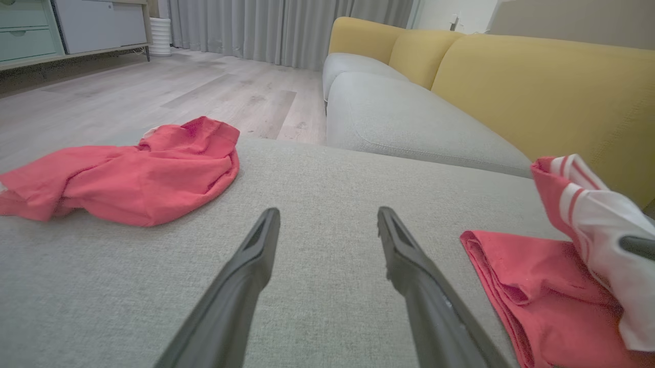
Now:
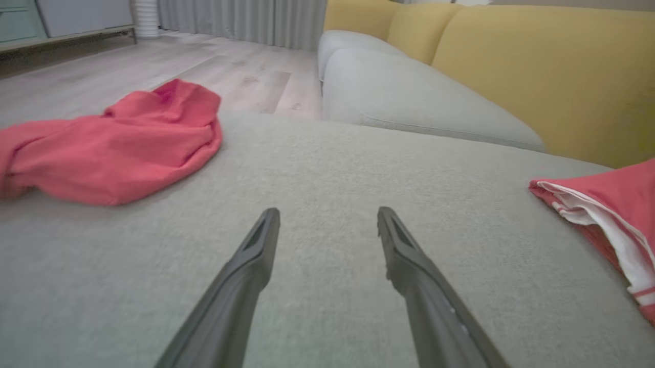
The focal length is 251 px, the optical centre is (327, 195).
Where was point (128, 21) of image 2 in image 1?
[143, 39]
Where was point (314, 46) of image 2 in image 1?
[319, 67]
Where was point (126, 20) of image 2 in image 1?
[141, 39]
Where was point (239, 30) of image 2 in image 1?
[248, 49]
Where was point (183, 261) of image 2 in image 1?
[210, 277]
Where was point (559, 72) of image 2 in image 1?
[550, 101]
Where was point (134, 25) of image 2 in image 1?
[148, 43]
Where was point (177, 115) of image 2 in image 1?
[202, 148]
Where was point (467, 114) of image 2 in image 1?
[462, 140]
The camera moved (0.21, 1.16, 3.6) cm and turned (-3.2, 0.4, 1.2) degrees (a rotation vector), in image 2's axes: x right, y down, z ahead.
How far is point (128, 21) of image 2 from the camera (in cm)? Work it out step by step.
Same point in image 1: (143, 39)
Lens distortion: too large to triangulate
Estimated depth ≈ 205.1 cm
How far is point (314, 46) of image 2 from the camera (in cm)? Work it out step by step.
Same point in image 1: (319, 67)
Lens distortion: small
Corrected for the turn = (319, 67) rotated by (3.2, -0.4, -1.2) degrees = (314, 49)
Parallax in y = 49 - 46 = 3 px, too small to triangulate
Estimated depth ≈ 322.7 cm
